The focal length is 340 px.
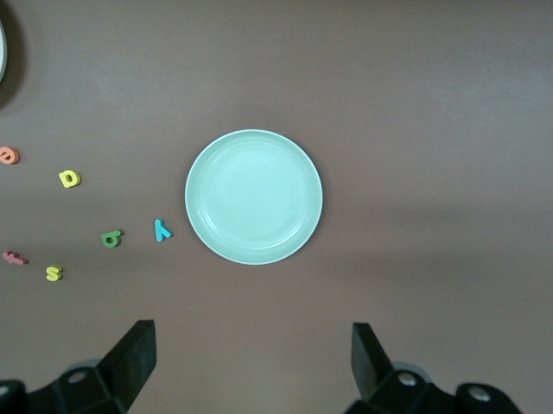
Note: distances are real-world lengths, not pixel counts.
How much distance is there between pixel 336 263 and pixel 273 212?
129 millimetres

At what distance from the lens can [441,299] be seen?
53.2cm

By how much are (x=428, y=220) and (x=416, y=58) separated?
9.21 inches

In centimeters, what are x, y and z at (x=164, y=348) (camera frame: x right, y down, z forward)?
(-19.5, 24.1, 57.0)

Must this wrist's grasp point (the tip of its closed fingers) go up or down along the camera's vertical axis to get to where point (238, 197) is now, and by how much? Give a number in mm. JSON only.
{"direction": "up", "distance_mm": 77}

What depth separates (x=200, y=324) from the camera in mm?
557

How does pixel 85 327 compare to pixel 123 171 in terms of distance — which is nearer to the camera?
pixel 123 171

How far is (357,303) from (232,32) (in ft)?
1.468

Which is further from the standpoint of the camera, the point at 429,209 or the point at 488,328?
the point at 488,328

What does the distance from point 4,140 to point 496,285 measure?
0.793 m

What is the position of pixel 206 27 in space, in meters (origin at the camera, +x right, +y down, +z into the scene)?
(-0.099, -0.251, 0.459)

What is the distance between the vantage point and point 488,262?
0.516 m

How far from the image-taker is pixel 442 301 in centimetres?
53.3

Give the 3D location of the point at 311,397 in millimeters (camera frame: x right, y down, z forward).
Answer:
(57, 330, 579)

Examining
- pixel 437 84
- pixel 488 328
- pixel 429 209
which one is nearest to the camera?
pixel 437 84

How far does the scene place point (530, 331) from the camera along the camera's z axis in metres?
0.538

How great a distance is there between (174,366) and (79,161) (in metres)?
0.374

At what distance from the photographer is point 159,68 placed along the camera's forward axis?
0.473 m

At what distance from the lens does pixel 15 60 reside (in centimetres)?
47.7

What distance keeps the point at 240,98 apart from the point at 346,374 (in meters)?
0.482

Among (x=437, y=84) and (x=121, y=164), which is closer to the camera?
(x=437, y=84)

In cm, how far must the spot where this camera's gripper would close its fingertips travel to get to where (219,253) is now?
35.2

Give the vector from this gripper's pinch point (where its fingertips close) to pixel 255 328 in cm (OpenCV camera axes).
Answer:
(-2.8, 14.0, 39.0)

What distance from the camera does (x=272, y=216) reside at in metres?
0.507

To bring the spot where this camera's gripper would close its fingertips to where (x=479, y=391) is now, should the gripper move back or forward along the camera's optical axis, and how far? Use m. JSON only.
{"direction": "back", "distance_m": 0.068}

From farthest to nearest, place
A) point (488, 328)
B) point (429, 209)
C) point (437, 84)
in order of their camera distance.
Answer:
1. point (488, 328)
2. point (429, 209)
3. point (437, 84)

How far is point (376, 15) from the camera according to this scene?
0.450m
